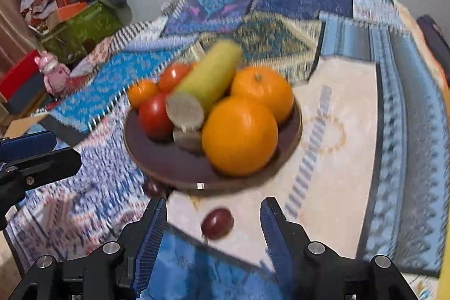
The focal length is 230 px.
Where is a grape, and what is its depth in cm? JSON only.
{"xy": [217, 222], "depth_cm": 16.8}
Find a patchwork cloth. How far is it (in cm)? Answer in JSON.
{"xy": [332, 139], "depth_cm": 21.0}
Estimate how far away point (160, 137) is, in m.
0.235
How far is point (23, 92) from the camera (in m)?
0.782
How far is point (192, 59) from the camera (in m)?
0.373
